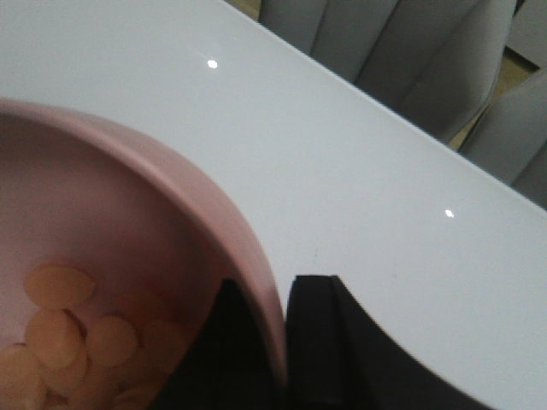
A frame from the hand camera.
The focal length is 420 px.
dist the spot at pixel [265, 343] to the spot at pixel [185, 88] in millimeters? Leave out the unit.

516

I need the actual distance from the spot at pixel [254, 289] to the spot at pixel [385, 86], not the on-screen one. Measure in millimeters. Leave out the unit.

888

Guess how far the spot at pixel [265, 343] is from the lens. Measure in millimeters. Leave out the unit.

92

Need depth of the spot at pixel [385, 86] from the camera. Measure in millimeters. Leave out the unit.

910

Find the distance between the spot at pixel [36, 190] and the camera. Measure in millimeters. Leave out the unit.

141

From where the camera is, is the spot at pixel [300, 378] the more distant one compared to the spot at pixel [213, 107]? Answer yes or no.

No

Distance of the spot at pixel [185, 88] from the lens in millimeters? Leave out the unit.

564

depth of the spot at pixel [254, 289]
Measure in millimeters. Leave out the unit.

98

